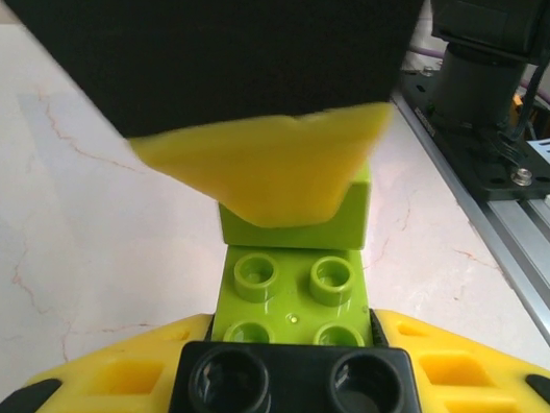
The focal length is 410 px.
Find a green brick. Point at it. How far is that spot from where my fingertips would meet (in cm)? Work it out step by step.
Where the fingertips would meet: pixel (292, 335), depth ≈ 9.4 cm
Green brick: pixel (291, 293), depth ≈ 8.5 cm
Ahead = object depth - fingertip depth = 8.5 - 9.4 = -0.9 cm
Right of the fingertips ≈ -0.1 cm
Down from the fingertips ≈ -1.2 cm
Total distance = sqrt(ahead^2 + right^2 + down^2) = sqrt((-0.9)^2 + (-0.1)^2 + (-1.2)^2) = 1.5 cm
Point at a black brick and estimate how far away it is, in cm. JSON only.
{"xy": [296, 387], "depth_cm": 5.8}
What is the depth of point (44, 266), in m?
0.22
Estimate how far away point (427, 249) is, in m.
0.24
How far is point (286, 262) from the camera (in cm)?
9.1
